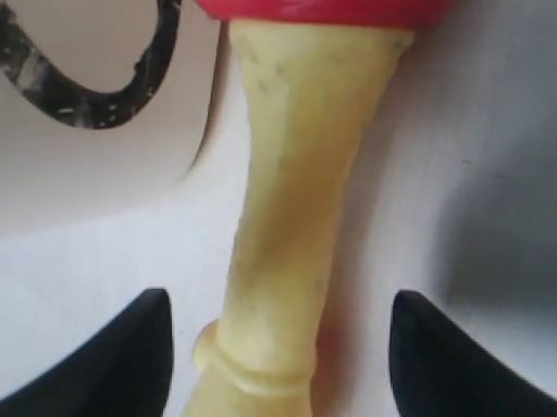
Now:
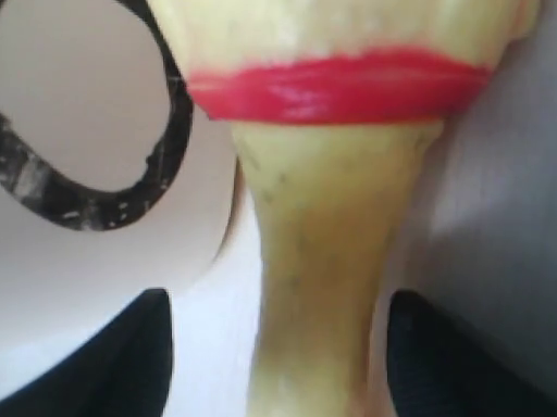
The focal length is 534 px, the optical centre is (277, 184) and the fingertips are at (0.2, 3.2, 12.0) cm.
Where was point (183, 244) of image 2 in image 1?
[163, 152]
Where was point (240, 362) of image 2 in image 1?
[212, 262]
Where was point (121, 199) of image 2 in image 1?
[111, 101]
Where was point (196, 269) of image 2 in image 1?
[172, 178]
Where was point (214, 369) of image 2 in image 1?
[186, 271]
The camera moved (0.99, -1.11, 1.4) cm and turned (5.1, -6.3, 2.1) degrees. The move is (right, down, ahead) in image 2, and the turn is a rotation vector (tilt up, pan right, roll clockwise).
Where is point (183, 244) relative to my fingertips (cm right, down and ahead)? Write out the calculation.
Match in image 1: (163, 152)
Lens distortion: small
Without the rotation = (163, 152) rotated by (-5.1, 6.3, -2.1) degrees = (223, 203)
Disparity in y = 203 - 244 = -41 px
Pixels from centre = 203 - 184 = 19 px
Depth = (focal length × move down - pixels from centre × move ahead) / disparity = (534 × (-1.11) - 19 × 1.4) / (-41) = (-592.74 - 26.6) / (-41) = -619.34 / (-41) = 15.1 cm
Right of the camera = (x - centre x) × depth / focal length = (183 - 277) × 15.1 / 534 = -2.7 cm
Down from the camera = (y - centre y) × depth / focal length = (244 - 184) × 15.1 / 534 = 1.7 cm
Offset = (right, down, depth) - fingertips = (-2.7, 1.7, 15.1) - (0.2, 3.2, 12.0) = (-2.9, -1.5, 3.1) cm
Is that point where the fingertips would close? no
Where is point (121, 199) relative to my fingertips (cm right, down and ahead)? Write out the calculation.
Match in image 1: (111, 101)
Lens distortion: small
Without the rotation = (111, 101) rotated by (-5.1, 6.3, -2.1) degrees = (173, 156)
Disparity in x = 173 - 121 = 52 px
Pixels from centre = 173 - 277 = -104 px
Depth = (focal length × move right - pixels from centre × move ahead) / disparity = (534 × 0.99 - (-104) × 1.4) / 52 = (528.66 - (-145.6)) / 52 = 674.26 / 52 = 13.0 cm
Right of the camera = (x - centre x) × depth / focal length = (121 - 277) × 13.0 / 534 = -3.8 cm
Down from the camera = (y - centre y) × depth / focal length = (199 - 184) × 13.0 / 534 = 0.4 cm
Offset = (right, down, depth) - fingertips = (-3.8, 0.4, 13.0) - (0.2, 3.2, 12.0) = (-4.0, -2.8, 1.0) cm
Is that point where the fingertips would close? no
